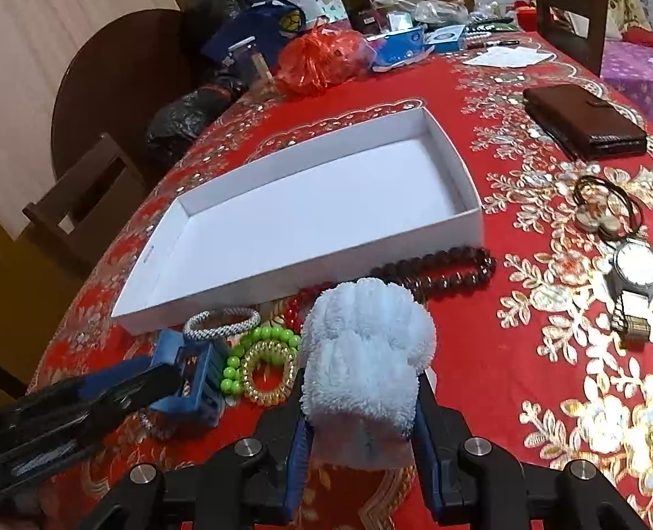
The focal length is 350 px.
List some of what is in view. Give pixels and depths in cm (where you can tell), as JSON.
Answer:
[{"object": "pale blue fluffy scrunchie", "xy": [366, 359], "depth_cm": 9.5}, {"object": "dark bead bracelet", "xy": [437, 273]}, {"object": "wristwatch", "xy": [635, 276], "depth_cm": 14.7}, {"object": "coiled gold hair tie", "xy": [268, 371]}, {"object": "white tray", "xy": [306, 279], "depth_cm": 25.0}, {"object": "red tablecloth", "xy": [609, 399], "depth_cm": 12.3}]

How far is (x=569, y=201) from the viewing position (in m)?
0.224

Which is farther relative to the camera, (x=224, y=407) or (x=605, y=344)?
(x=224, y=407)

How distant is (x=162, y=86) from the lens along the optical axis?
119.3 cm

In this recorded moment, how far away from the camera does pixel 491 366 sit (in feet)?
0.548

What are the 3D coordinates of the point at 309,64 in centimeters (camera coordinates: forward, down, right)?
(67.3, -43.2, -4.3)

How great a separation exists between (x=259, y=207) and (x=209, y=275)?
10.1 centimetres

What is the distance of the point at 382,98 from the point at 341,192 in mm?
276

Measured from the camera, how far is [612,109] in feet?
0.849

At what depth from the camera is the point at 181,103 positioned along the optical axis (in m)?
0.965

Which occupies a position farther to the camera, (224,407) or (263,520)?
(224,407)

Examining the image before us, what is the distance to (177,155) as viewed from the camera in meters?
0.944

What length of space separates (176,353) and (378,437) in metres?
0.183

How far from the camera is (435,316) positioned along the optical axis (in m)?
0.204

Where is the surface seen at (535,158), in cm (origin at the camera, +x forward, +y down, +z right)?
(27.6, -10.3, 19.0)

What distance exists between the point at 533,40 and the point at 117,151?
119.2cm

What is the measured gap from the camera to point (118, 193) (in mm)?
935

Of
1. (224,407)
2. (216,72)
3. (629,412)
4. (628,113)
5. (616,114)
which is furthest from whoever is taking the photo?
(216,72)
